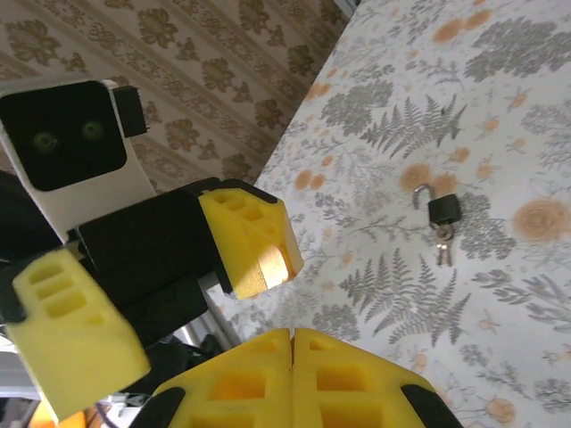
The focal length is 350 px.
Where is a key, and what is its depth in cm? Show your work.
Location: (444, 232)
Endpoints: (444, 225), (444, 263)
Size in pixels = 263 - 225 = 38 px
Real size ≈ 4.0 cm
Depth = focal length × real size / size in pixels = 350 × 4.0 / 38 = 36.8 cm
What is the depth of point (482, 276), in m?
0.320
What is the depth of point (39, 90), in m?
0.134
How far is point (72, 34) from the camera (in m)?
0.569
